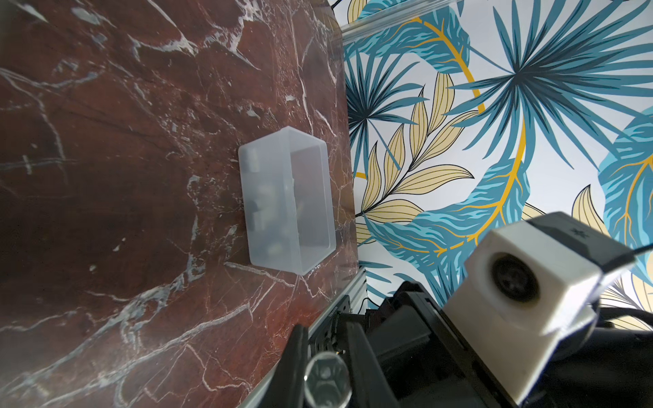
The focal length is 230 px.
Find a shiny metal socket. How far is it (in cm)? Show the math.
Location: (326, 380)
Opposite edges: (304, 379), (349, 379)
Span in the image = 349 - 304 = 45 px
True span ≈ 1.3 cm
Distance from the camera = focal length · true span / span in the image = 230 · 1.3 / 45 = 6.6 cm
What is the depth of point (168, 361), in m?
0.18
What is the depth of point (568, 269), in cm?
8.1
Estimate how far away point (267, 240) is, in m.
0.25
